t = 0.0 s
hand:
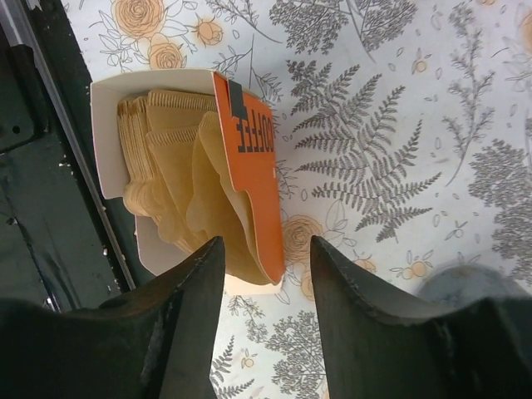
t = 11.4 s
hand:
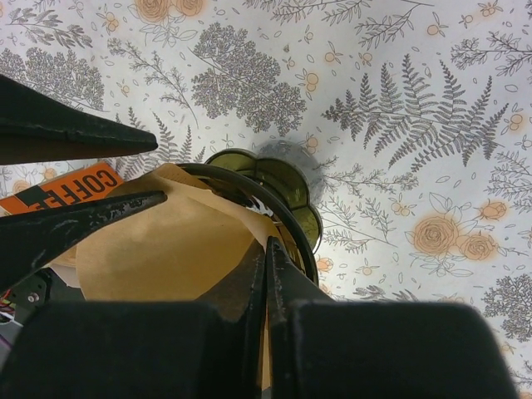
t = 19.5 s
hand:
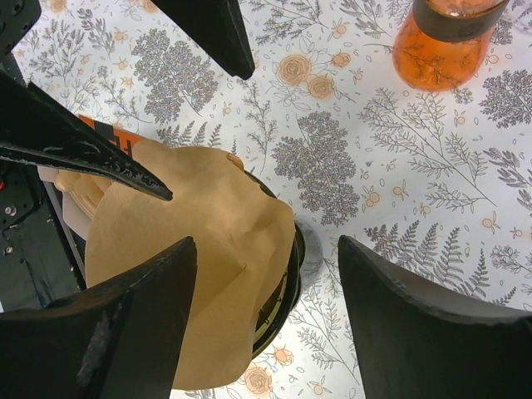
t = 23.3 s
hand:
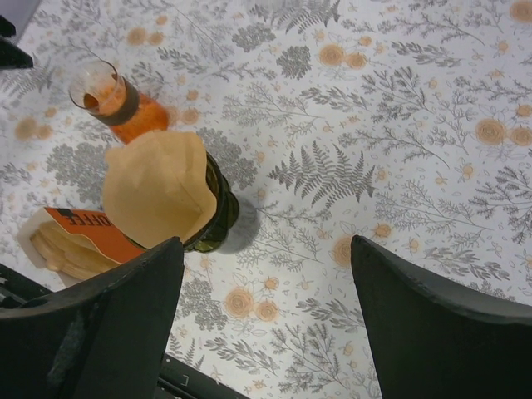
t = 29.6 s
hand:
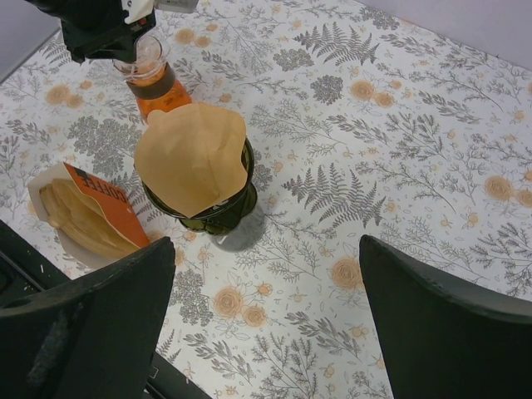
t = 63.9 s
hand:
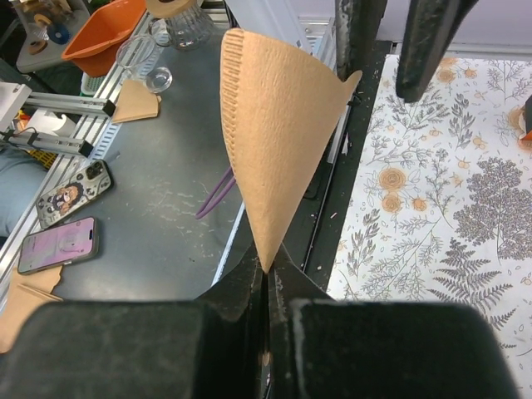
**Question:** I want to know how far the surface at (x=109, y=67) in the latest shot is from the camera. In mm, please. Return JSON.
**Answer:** {"answer_mm": 1140}

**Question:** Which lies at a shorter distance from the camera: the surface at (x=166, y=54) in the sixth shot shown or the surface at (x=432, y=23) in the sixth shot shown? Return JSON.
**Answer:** {"answer": "surface at (x=432, y=23) in the sixth shot shown"}

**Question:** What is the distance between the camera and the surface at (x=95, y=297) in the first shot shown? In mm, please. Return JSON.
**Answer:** {"answer_mm": 278}

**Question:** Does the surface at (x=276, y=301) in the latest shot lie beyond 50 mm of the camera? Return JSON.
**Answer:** {"answer": true}

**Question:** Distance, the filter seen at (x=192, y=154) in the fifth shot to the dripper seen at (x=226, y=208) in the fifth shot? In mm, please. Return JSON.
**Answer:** {"answer_mm": 83}

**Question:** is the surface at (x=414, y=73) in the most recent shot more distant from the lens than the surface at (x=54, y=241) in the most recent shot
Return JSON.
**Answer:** {"answer": false}

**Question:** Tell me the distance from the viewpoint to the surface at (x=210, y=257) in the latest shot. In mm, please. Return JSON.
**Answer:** {"answer_mm": 527}

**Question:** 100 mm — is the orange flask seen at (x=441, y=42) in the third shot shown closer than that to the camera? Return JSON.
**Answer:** {"answer": false}

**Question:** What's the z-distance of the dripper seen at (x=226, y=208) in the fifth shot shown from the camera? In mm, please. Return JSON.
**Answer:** {"answer_mm": 282}

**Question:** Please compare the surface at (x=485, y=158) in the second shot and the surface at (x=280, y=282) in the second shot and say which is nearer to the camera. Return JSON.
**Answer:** {"answer": "surface at (x=280, y=282) in the second shot"}

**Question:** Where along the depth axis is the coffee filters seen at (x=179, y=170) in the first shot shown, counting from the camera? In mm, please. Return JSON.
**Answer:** {"answer_mm": 152}

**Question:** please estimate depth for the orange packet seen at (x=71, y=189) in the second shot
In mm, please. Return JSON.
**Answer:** {"answer_mm": 330}

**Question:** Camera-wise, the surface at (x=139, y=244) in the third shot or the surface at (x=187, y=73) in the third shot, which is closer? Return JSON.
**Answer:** {"answer": "surface at (x=139, y=244) in the third shot"}

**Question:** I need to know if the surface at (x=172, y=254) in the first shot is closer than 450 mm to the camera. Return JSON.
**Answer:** {"answer": true}

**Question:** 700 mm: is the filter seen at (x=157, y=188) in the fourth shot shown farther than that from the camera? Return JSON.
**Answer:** {"answer": false}

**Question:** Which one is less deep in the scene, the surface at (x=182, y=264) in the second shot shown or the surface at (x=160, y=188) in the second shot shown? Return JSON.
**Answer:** {"answer": "surface at (x=160, y=188) in the second shot shown"}

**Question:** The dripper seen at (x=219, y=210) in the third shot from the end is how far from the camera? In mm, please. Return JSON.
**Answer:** {"answer_mm": 279}

